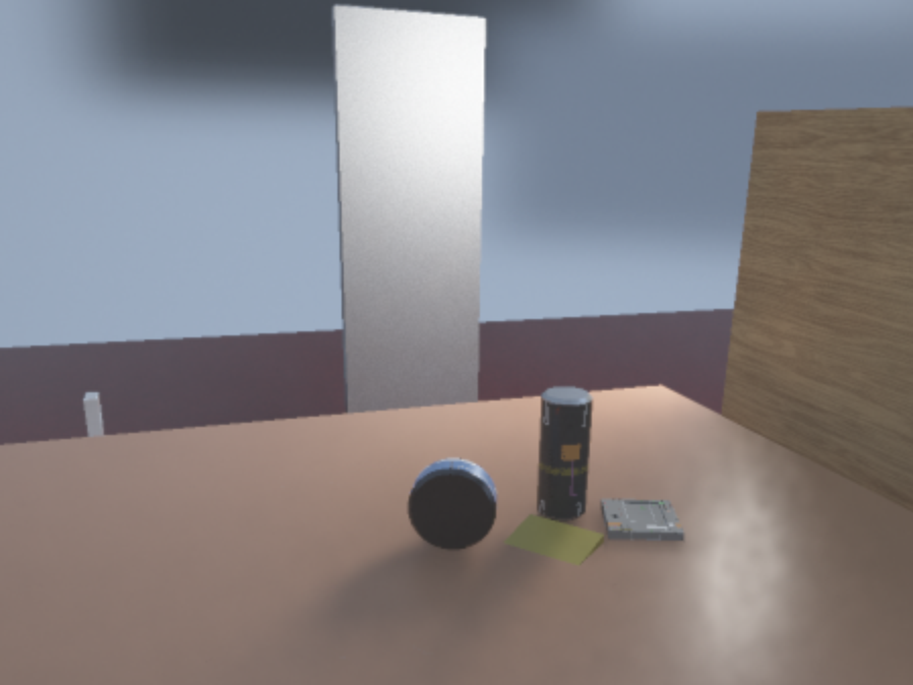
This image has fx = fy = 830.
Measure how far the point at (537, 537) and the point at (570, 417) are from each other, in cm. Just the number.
12.4
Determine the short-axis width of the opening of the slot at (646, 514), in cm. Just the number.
3.8
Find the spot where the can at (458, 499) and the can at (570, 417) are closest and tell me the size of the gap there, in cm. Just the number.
7.0
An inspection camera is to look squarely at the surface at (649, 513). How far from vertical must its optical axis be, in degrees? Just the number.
2
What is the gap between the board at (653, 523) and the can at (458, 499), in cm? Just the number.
11.7
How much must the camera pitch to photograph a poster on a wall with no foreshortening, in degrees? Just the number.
13
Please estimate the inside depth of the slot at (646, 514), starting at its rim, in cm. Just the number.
0.3
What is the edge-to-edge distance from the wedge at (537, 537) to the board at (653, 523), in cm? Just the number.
1.2
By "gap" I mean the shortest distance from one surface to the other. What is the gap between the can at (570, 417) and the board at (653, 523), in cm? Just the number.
1.8
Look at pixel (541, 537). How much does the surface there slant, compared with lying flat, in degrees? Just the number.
10
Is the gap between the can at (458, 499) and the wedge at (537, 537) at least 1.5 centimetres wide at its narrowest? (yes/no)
Yes.
